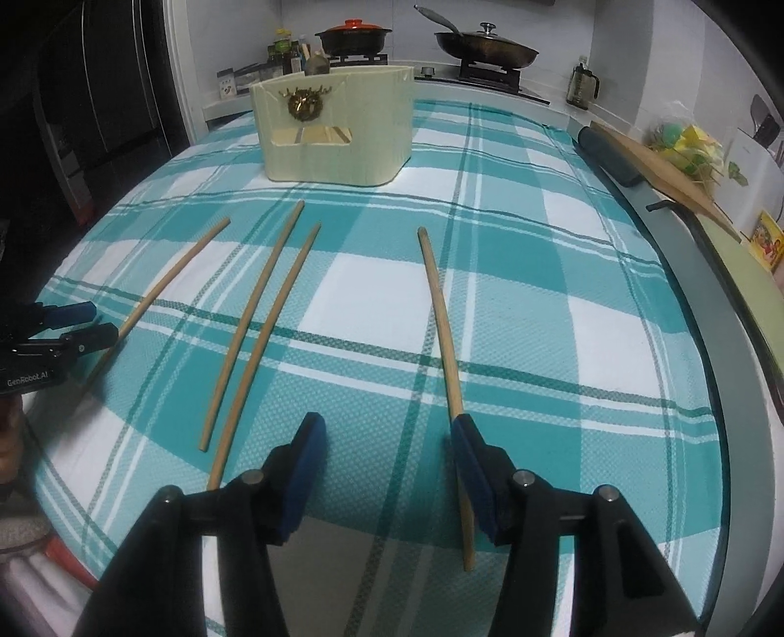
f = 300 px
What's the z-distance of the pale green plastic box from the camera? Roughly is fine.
234 mm.

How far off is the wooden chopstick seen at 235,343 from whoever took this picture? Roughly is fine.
170 mm.

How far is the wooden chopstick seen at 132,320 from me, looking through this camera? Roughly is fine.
184 mm.

